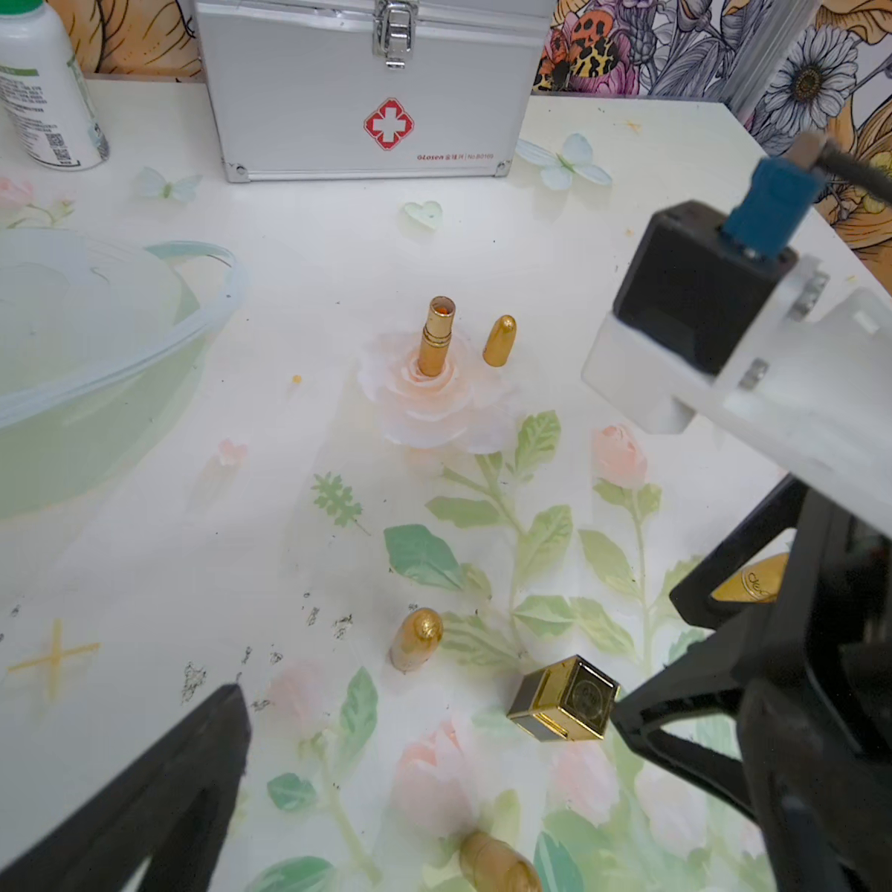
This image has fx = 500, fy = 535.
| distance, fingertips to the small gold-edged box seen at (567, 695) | 13.1 cm |
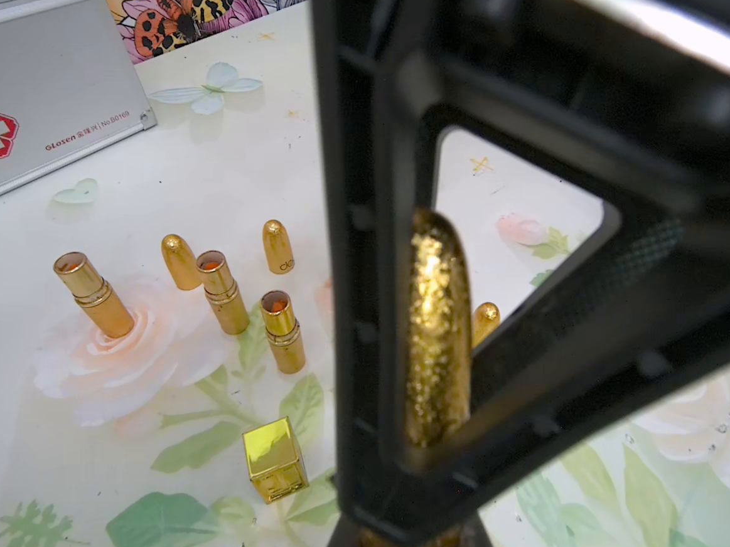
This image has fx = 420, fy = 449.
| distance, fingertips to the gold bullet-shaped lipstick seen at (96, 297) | 25.7 cm |
